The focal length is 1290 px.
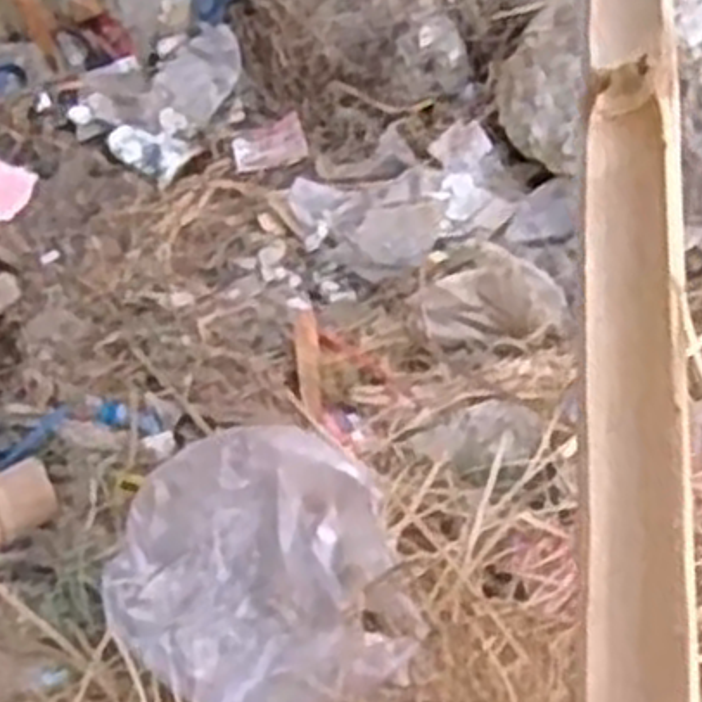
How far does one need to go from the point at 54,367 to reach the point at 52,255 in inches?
6.26

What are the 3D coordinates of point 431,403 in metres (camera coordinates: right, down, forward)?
(0.066, 0.043, 1.054)

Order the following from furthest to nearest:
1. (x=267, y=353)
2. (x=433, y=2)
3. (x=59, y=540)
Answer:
1. (x=433, y=2)
2. (x=267, y=353)
3. (x=59, y=540)

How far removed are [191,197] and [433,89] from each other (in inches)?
10.38

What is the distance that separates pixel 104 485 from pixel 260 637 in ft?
0.644

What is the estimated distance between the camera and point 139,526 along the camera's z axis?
0.896m

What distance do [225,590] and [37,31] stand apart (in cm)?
79.2

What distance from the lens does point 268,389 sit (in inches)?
42.19

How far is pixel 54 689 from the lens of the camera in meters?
0.858

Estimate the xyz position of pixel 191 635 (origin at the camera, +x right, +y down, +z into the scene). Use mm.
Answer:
(-104, 185, 856)

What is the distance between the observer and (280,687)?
84.6cm

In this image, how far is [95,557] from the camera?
943mm

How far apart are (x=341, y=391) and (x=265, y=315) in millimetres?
113

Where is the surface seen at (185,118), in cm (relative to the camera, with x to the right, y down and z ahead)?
(-17.0, -24.0, 132.3)

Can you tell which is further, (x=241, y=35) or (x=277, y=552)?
(x=241, y=35)

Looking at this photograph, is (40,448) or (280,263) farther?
(280,263)

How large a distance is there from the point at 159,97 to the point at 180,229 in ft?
0.677

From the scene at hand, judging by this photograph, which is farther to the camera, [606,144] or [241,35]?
[241,35]

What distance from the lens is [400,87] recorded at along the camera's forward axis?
127.2cm

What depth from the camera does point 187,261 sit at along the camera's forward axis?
1186mm

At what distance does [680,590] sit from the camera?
309mm

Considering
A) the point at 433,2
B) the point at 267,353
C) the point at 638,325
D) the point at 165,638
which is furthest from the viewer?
the point at 433,2

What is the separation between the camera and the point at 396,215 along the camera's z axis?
47.73 inches
